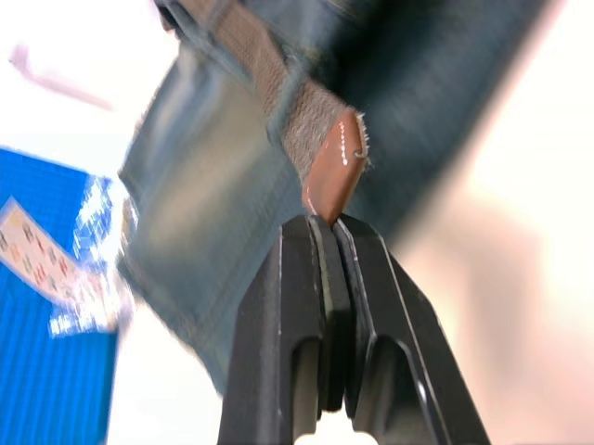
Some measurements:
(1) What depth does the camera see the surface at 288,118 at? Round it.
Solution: 12 cm
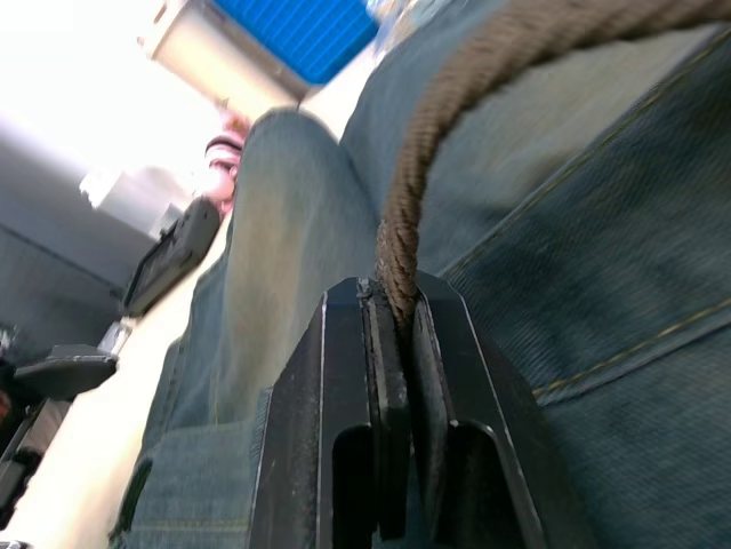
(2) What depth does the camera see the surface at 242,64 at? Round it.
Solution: 55 cm
